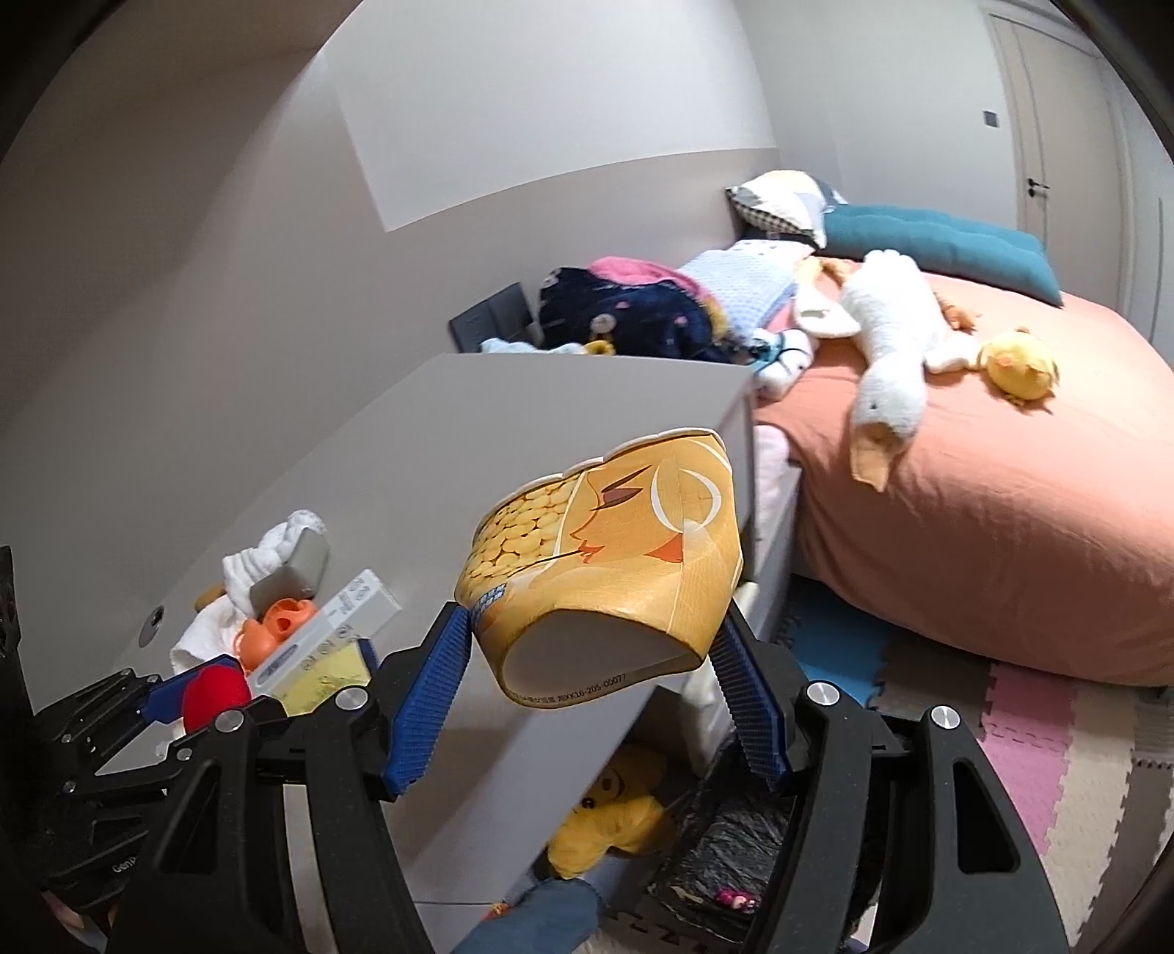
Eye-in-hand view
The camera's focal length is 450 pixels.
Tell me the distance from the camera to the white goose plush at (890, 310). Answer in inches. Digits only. 29.8
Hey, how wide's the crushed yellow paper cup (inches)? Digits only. 2.8
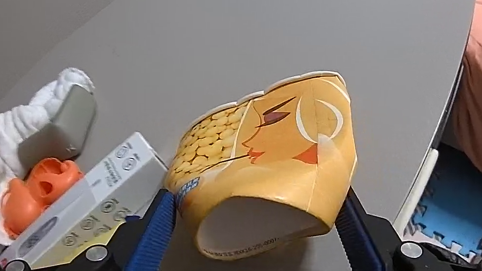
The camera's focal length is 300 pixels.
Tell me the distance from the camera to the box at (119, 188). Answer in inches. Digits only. 5.8
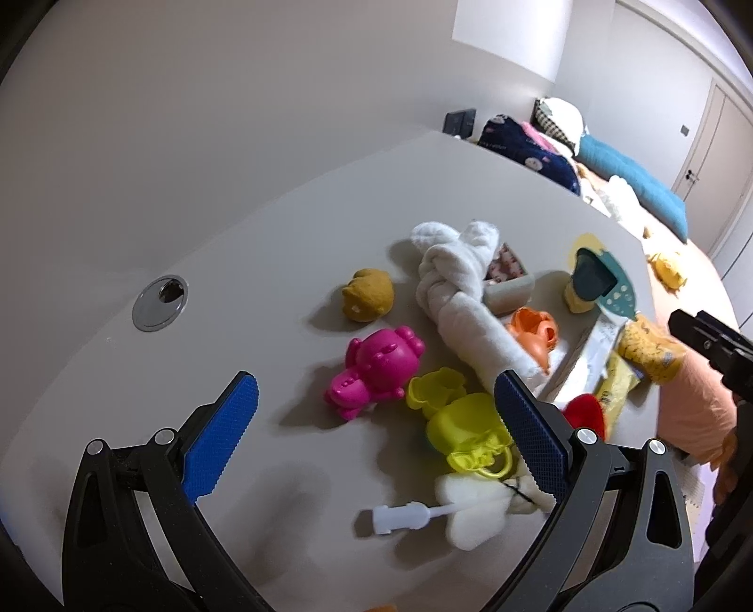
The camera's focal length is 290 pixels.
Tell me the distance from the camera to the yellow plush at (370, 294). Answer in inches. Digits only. 7.9
